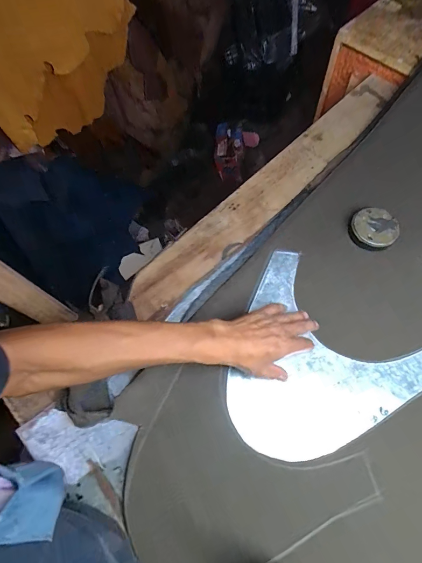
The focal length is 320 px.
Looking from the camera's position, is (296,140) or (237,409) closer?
(237,409)

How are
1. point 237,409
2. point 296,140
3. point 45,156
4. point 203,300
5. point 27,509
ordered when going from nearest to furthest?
1. point 27,509
2. point 237,409
3. point 203,300
4. point 296,140
5. point 45,156

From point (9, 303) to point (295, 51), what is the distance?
1.692m

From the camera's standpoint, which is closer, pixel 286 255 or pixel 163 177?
pixel 286 255

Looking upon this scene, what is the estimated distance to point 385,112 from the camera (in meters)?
0.651

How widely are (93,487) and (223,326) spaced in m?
0.284

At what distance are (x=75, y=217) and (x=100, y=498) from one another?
1161 mm

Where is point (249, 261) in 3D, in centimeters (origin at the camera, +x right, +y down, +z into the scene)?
(6.6, -3.4, 54.2)

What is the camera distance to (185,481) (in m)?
0.466

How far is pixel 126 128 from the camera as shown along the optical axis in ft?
3.954

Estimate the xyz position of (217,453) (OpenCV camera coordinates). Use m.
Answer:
(0.010, 0.262, 0.484)

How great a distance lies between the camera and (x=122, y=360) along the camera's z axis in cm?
34.7

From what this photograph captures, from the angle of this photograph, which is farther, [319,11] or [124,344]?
[319,11]

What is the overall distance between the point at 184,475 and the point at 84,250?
4.042ft

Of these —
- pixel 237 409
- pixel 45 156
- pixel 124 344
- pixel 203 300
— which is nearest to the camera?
pixel 124 344

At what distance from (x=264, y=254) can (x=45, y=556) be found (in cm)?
45.1

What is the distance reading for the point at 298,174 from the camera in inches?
24.35

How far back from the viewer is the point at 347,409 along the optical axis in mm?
451

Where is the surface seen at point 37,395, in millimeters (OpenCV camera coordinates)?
(-262, 173, 480)

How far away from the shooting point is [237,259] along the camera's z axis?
55.0 centimetres

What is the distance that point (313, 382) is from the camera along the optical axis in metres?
0.469

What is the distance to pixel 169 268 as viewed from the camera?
1.835ft

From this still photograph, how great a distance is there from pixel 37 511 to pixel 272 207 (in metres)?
0.535
